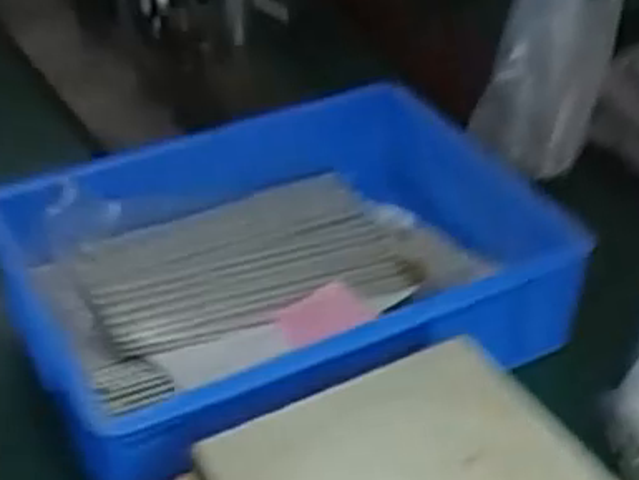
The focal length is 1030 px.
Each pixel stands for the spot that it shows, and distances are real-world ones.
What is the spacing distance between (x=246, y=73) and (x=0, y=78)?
0.873 ft

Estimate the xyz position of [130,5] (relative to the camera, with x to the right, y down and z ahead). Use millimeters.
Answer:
(-194, -240, 1068)

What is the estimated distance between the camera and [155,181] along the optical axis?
2.793 ft

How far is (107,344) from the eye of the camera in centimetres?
77.9

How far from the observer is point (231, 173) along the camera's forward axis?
914 millimetres

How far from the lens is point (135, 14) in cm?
107.5

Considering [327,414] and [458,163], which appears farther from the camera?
[458,163]

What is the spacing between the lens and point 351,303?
2.742 ft

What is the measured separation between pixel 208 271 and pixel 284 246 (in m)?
0.07

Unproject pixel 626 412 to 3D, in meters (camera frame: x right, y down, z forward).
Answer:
(0.222, 0.125, 0.734)

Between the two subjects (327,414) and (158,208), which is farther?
(158,208)

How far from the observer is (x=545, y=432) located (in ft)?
2.07

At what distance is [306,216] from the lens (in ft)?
2.92

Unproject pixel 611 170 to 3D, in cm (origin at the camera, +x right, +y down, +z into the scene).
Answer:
(29.3, -7.0, 102.3)

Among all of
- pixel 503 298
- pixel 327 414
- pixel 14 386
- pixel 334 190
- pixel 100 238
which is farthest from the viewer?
pixel 14 386

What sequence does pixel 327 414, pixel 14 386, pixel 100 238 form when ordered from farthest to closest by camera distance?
pixel 14 386, pixel 100 238, pixel 327 414

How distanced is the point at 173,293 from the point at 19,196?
0.14 m

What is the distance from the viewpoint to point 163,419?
653 millimetres

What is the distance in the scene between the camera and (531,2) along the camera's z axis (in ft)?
3.14

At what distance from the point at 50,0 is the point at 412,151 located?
49.1 cm

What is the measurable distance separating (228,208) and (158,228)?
6.3 cm

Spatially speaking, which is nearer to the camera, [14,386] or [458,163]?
[458,163]

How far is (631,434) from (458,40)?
0.82 metres
